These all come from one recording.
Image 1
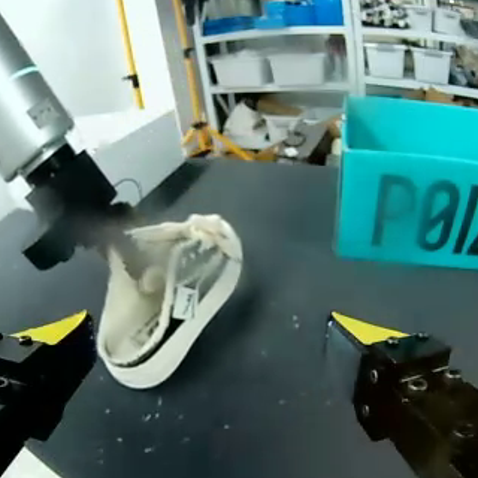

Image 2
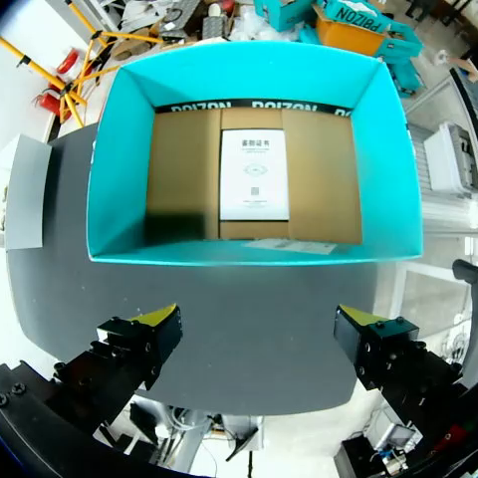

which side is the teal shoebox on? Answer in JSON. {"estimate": "left"}
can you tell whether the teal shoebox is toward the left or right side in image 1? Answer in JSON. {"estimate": "right"}
